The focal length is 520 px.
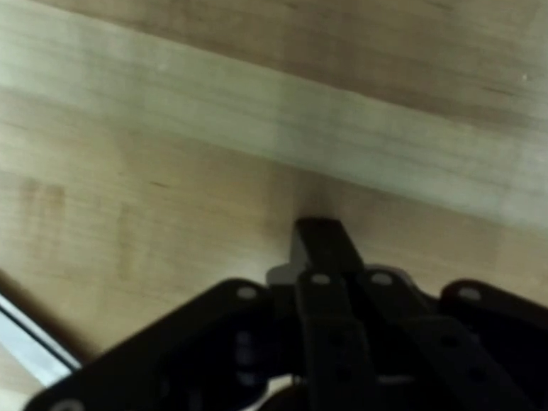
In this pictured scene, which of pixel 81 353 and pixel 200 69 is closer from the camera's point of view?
pixel 200 69

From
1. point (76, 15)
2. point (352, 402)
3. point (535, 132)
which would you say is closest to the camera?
point (352, 402)

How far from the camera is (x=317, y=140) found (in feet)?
0.538

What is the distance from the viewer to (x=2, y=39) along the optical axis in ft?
0.486

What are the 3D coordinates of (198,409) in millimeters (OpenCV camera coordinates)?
(-15, 41, 105)

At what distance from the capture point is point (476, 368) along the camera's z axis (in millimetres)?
93

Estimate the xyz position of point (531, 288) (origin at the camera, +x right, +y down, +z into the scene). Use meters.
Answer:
(0.086, 0.028, 0.183)

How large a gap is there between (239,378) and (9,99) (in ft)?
0.354

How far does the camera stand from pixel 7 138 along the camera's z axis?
0.156 metres

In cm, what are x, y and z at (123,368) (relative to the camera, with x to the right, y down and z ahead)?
(-2.7, 2.9, 9.2)

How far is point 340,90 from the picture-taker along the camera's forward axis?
16.1 cm

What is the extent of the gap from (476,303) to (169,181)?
0.094 metres

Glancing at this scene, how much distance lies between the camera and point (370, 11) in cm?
15.6

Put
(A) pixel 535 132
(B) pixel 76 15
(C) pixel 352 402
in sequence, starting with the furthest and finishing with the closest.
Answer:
(A) pixel 535 132
(B) pixel 76 15
(C) pixel 352 402

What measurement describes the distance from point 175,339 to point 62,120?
0.089m

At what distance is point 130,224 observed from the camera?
0.544 ft

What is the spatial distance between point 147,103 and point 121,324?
0.250 feet

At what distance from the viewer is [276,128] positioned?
0.162 meters

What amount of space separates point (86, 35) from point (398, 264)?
12.2 cm

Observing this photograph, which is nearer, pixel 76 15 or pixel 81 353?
pixel 76 15

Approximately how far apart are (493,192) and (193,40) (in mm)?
106

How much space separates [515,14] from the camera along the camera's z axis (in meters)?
0.159
